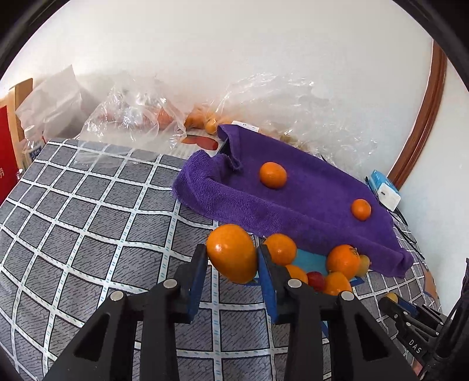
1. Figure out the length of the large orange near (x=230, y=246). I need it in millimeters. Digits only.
40
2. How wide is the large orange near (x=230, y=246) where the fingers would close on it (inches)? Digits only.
1.1
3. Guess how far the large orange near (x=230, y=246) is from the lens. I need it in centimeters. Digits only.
10.4
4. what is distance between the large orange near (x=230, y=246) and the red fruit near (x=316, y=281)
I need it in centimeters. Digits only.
9.8
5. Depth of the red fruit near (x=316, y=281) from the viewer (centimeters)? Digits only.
14.1
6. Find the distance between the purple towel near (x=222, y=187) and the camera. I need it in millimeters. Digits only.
165
